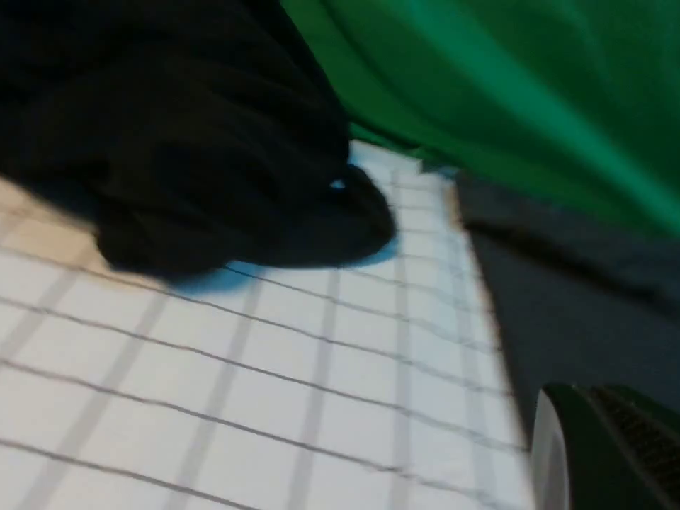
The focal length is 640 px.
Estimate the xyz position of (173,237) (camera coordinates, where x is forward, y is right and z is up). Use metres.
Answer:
(0.354, -0.091, 0.010)

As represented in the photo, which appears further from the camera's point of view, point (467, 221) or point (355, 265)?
point (467, 221)

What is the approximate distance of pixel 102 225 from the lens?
14.34 inches

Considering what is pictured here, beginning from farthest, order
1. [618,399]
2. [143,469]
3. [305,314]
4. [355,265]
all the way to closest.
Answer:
[355,265], [305,314], [143,469], [618,399]

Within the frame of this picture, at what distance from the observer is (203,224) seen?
1.193 feet

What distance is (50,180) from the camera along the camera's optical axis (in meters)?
0.404

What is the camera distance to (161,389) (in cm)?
29.8

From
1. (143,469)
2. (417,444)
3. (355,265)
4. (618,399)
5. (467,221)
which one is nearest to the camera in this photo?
(618,399)

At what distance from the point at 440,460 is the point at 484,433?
0.042 metres

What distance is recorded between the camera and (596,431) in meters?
0.096

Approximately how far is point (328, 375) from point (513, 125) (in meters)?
0.358

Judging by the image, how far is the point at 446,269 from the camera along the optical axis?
48.9cm

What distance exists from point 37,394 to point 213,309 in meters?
0.107

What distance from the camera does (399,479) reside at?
0.308 meters

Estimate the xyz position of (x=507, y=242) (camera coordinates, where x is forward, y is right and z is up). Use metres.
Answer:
(0.540, 0.142, 0.010)

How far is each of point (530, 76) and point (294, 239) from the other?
30.3 cm

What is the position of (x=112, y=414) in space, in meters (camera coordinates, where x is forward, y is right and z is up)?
(0.277, -0.098, -0.069)

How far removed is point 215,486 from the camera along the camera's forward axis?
266mm

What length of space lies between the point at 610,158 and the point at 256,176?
0.397 m

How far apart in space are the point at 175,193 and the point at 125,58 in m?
0.122

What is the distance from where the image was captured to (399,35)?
56.8 cm

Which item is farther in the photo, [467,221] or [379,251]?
[467,221]

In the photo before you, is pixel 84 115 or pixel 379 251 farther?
pixel 379 251
